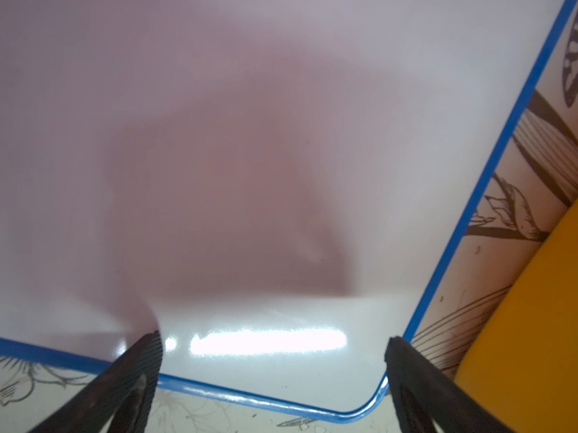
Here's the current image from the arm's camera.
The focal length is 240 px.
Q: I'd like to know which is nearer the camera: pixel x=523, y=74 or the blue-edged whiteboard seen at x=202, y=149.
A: The blue-edged whiteboard seen at x=202, y=149
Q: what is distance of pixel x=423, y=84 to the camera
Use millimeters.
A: 106 millimeters
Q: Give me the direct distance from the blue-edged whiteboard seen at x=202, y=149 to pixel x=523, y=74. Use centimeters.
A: 15.0 centimeters
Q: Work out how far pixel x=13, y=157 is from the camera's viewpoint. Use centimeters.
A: 7.2 centimeters
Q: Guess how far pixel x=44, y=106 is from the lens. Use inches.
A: 2.8 inches
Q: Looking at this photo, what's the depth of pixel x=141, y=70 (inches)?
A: 3.1 inches
